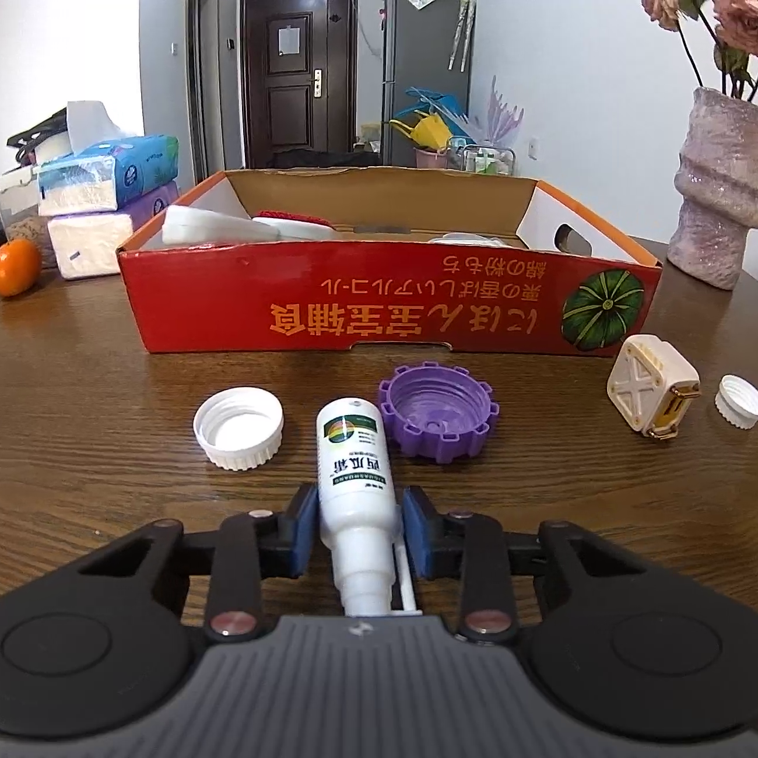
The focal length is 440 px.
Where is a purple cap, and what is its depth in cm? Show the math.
Pixel: (438, 411)
Edge pixels: (378, 400), (495, 425)
Apparent size = sqrt((495 - 378)**2 + (425 - 400)**2) = 120 px
Real size ~ 5.2 cm
Distance = focal length * real size / apparent size = 440 * 5.2 / 120 = 19.1 cm
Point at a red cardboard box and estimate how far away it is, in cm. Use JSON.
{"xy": [394, 308], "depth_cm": 23.5}
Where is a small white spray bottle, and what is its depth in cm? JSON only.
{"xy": [355, 465], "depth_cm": 14.5}
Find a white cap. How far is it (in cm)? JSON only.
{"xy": [239, 428], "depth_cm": 19.1}
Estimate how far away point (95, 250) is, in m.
0.337
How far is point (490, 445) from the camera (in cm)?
19.8
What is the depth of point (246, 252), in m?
0.209
